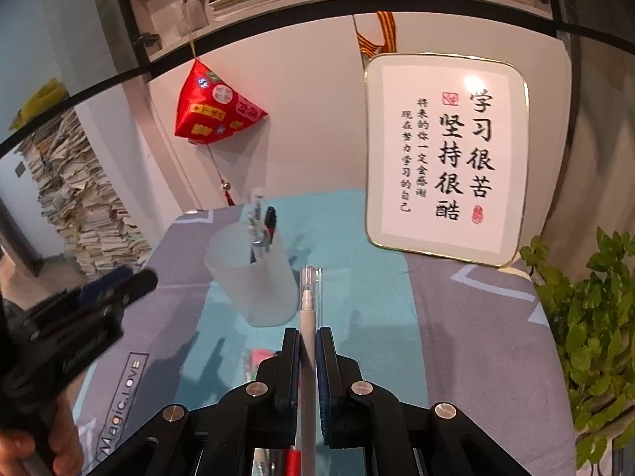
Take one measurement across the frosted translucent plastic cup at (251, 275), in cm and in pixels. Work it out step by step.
Actual size ≈ 11.2 cm
Edge pixels: (234, 223), (268, 326)
Apparent size = sqrt((268 - 234)^2 + (326 - 223)^2) = 108 px
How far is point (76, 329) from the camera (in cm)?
10.2
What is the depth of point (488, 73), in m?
0.189
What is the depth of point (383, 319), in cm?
26.2
